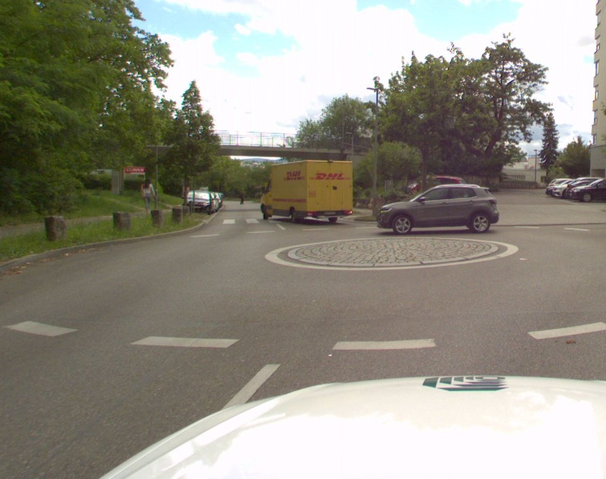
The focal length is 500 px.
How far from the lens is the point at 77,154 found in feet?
87.4

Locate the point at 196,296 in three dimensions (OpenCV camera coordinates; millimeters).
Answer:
(-1349, 760, 7989)

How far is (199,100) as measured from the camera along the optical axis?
96.5 feet

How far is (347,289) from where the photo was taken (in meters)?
7.68

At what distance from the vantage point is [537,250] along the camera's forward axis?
34.9 ft

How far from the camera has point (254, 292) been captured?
312 inches

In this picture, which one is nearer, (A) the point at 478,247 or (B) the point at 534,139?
(A) the point at 478,247

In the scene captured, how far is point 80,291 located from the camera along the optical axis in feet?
29.5

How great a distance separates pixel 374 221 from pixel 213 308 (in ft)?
52.8

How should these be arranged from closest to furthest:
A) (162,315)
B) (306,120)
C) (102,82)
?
(162,315) < (102,82) < (306,120)

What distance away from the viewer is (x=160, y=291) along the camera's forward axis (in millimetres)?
8540

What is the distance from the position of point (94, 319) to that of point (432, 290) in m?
4.10

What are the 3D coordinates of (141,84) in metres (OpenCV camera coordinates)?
(-9.78, -9.96, 36.31)

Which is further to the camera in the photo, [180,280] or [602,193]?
[602,193]

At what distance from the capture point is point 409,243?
1209cm

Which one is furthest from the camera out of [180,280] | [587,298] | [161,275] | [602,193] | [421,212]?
[602,193]

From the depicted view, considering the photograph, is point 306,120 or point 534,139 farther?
point 306,120

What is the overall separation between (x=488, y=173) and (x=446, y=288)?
142 ft

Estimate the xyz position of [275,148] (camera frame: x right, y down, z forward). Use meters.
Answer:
(-2.03, -8.02, 47.18)

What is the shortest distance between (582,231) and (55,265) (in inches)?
527

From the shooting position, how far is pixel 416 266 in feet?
30.8

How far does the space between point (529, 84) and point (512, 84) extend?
2.55m

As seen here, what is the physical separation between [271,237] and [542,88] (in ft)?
135
